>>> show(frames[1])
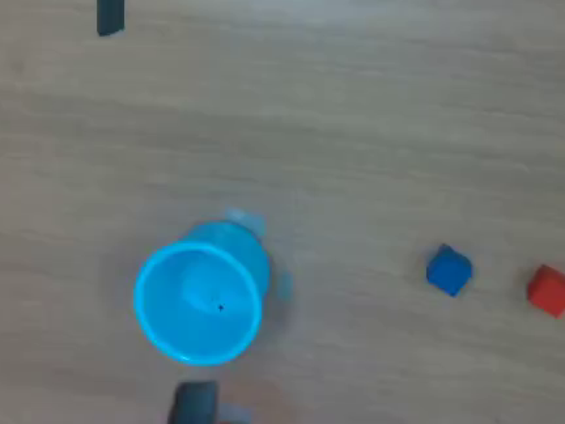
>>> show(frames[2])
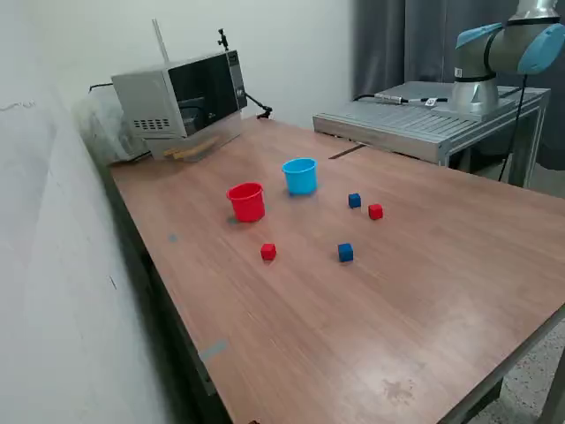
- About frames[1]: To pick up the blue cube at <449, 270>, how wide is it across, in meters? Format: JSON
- {"answer_m": 0.032}
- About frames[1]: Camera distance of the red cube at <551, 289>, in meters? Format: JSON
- {"answer_m": 0.595}
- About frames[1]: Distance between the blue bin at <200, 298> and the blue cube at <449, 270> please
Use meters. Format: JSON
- {"answer_m": 0.211}
